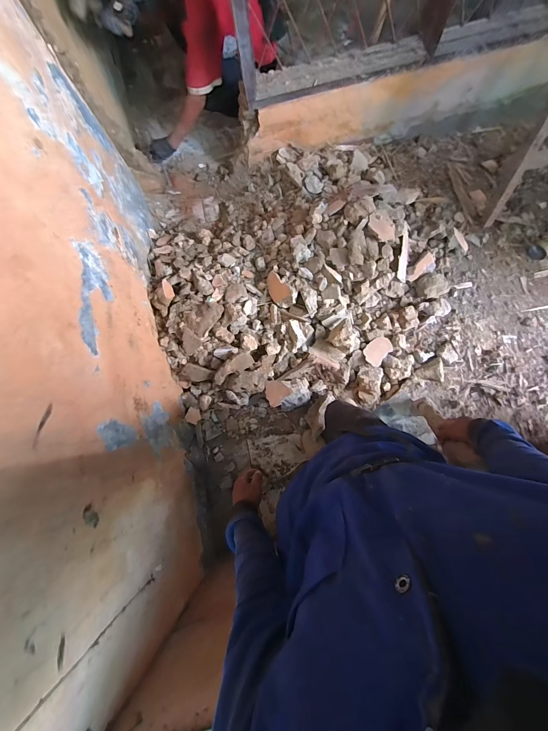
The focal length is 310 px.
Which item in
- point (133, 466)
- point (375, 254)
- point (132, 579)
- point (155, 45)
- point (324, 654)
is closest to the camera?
point (324, 654)

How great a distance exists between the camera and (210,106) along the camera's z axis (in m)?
1.518

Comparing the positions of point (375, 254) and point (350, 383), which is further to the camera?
point (350, 383)

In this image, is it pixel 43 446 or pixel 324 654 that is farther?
pixel 43 446

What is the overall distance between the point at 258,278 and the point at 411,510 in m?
1.306

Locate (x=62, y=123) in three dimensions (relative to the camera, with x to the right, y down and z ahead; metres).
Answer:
(-0.668, -0.761, 0.971)

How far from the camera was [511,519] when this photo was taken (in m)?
0.226

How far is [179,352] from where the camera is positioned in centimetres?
133.6

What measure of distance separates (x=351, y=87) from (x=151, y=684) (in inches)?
86.22

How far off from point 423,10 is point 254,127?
31.82 inches

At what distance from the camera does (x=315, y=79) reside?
1381 mm

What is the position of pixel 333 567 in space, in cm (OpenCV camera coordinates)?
(5.3, 18.1, 27.6)

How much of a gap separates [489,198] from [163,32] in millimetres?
2143

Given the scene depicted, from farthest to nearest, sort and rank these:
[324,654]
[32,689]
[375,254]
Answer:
1. [375,254]
2. [32,689]
3. [324,654]

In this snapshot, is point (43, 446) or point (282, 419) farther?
point (282, 419)

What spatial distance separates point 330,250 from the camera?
1360 mm

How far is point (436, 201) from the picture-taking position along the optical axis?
1.672m

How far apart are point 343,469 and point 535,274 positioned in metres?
1.776

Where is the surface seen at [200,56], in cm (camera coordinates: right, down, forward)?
(-30.1, -127.2, 126.8)

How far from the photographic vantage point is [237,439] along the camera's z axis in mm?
1475

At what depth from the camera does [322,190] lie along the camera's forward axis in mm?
1539

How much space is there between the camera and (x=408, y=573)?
0.681 ft

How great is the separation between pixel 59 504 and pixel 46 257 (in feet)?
1.775
